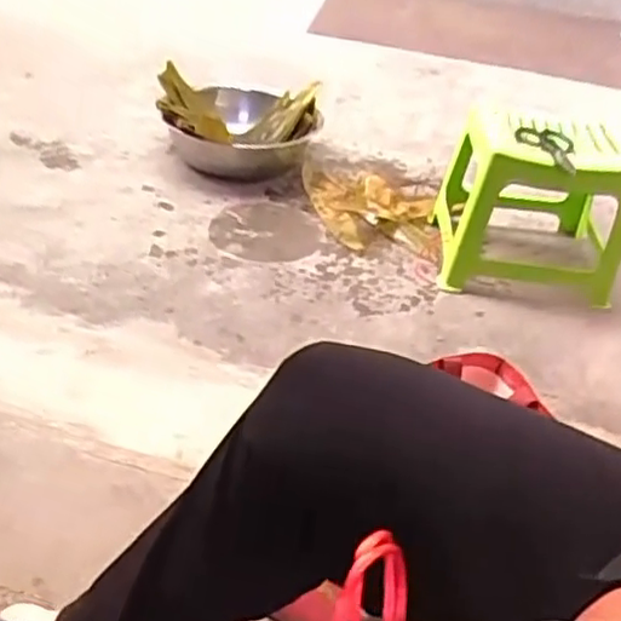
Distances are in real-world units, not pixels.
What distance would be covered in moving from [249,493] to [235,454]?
0.100 feet

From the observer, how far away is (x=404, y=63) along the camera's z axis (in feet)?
7.318

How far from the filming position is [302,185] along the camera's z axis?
170.7 centimetres

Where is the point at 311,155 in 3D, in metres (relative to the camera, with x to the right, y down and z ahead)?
(0.001, -0.340, 1.744)

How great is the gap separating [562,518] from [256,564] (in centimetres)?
21.1

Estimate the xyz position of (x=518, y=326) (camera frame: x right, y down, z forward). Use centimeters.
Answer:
(37.2, 3.1, 140.8)

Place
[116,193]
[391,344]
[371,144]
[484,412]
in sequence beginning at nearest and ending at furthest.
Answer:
1. [484,412]
2. [391,344]
3. [116,193]
4. [371,144]

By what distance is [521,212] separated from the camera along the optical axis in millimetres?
1623

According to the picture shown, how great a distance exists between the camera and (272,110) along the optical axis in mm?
1767

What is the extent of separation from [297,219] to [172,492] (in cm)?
79.0

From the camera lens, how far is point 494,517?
1.660 ft

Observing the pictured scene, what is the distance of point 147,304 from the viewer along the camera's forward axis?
1.336 m

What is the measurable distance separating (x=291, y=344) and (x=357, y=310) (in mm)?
183

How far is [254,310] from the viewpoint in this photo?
4.381ft

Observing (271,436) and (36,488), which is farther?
(36,488)

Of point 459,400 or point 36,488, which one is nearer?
point 459,400

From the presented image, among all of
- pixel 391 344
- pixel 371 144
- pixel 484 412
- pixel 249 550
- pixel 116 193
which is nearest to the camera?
pixel 484 412

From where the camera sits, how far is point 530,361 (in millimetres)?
1328

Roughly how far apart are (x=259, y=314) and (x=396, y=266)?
0.322 m

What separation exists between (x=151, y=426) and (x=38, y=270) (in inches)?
18.02

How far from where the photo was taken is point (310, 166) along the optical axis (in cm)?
173.6

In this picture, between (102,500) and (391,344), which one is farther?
(391,344)

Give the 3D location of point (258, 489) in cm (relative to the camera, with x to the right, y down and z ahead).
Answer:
(-3.7, 12.6, 53.0)
